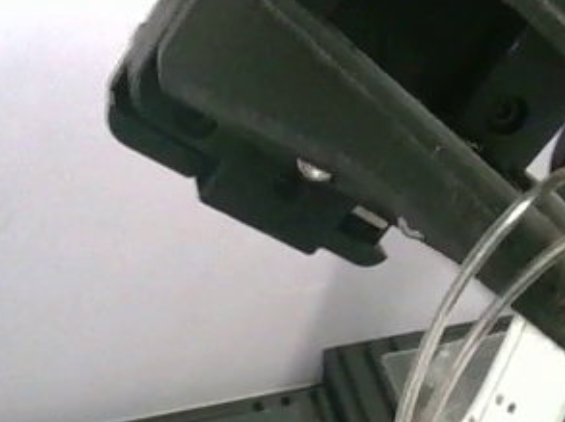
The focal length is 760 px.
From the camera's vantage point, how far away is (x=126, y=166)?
0.67 metres

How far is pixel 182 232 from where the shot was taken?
711mm

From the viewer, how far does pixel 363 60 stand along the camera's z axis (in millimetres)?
96

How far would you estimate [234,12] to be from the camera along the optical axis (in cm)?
10.1

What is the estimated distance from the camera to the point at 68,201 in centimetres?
67.5

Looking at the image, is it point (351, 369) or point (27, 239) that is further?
point (351, 369)

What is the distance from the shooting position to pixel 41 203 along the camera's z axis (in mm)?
671

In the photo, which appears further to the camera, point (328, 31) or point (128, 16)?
point (128, 16)

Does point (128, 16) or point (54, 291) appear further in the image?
point (54, 291)

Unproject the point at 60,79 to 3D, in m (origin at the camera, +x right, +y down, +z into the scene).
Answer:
(-0.166, -0.098, 0.621)

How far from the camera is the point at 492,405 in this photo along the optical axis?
46.7 cm

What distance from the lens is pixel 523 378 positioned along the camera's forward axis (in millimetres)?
456

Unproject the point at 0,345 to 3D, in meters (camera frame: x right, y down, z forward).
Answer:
(-0.260, 0.128, 0.738)

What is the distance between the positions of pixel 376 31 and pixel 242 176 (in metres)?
0.03

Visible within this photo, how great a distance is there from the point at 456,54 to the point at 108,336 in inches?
26.44

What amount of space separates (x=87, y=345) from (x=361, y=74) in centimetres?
70.6

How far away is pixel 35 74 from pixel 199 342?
304 millimetres

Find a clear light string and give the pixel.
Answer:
(436, 386)
